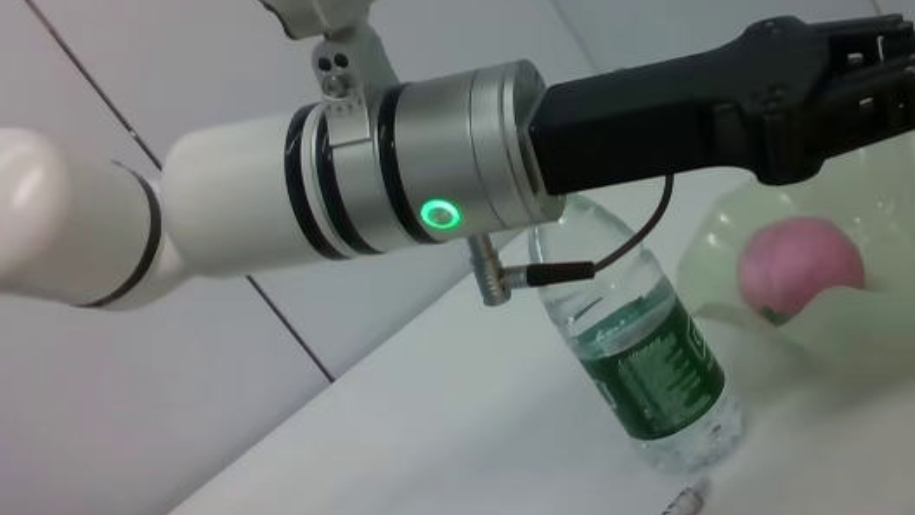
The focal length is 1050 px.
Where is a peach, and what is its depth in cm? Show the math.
Location: (799, 269)
Opposite edges: (739, 290), (852, 241)
Apparent size = √((852 - 739)² + (290 - 241)²) = 123 px
True size ≈ 6.6 cm
Distance = focal length × true size / apparent size = 1050 × 6.6 / 123 = 56.3 cm
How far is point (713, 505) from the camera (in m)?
0.506
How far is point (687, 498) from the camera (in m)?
0.508
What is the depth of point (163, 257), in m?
0.425
